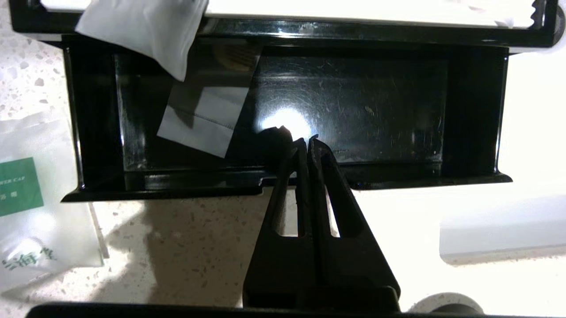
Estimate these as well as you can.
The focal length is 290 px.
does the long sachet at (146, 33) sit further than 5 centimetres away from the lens Yep
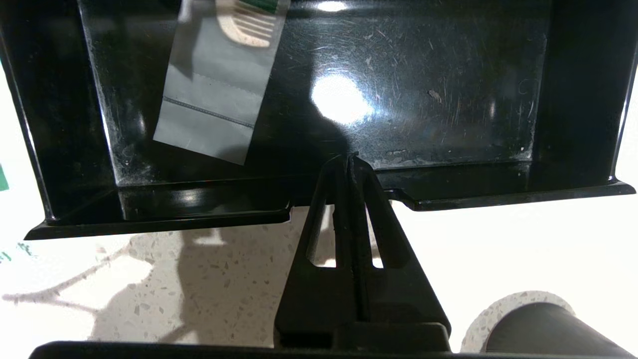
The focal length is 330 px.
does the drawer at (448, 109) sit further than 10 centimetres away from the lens Yep
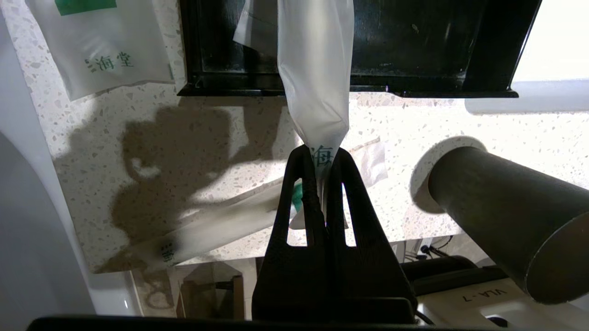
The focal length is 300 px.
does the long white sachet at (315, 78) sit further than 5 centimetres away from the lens Yep
